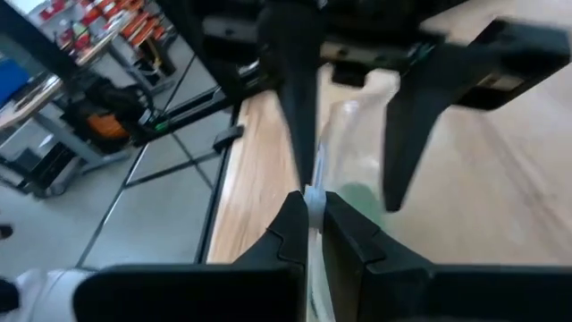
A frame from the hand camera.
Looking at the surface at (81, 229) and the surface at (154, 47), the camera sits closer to the surface at (81, 229).
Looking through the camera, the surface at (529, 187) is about 0.7 feet away.
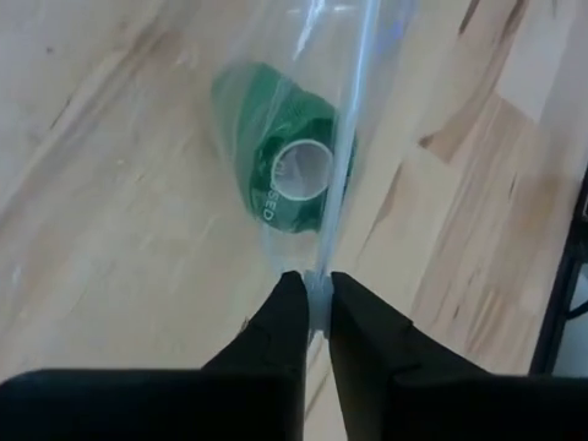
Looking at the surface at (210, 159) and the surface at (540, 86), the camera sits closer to the surface at (210, 159).
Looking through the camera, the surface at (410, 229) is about 0.8 feet away.
